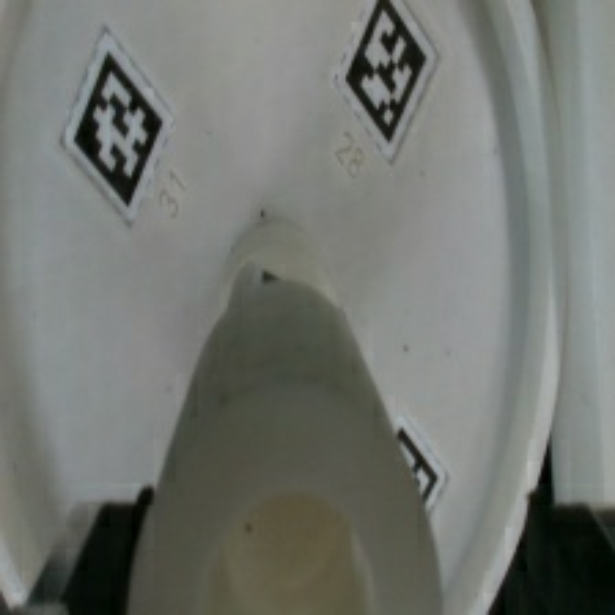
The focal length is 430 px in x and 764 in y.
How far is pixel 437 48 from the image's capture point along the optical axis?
0.148 meters

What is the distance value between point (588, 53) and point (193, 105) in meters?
0.122

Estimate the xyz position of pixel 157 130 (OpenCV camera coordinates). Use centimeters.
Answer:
(-5.0, -3.2, 14.2)

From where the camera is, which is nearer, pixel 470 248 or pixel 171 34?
pixel 171 34

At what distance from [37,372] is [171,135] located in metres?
0.065

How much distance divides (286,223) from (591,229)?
0.325 ft

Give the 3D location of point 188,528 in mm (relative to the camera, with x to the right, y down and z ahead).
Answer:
(-16, 17, 57)

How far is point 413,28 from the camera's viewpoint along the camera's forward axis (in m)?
0.146

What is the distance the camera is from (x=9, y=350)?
14.4cm

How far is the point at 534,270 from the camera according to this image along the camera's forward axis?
0.511 ft

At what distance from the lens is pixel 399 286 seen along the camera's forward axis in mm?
159

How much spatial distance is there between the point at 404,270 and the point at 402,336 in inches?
0.56

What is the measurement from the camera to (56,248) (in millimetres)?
143

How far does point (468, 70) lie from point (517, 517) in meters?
0.094

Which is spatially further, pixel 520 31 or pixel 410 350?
pixel 410 350

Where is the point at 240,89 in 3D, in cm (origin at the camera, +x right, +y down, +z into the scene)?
(-2.4, -4.0, 14.3)

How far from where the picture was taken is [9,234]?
0.140m

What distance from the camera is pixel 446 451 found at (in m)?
0.170

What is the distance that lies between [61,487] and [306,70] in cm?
11.8

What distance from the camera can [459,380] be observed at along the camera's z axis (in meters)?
0.166
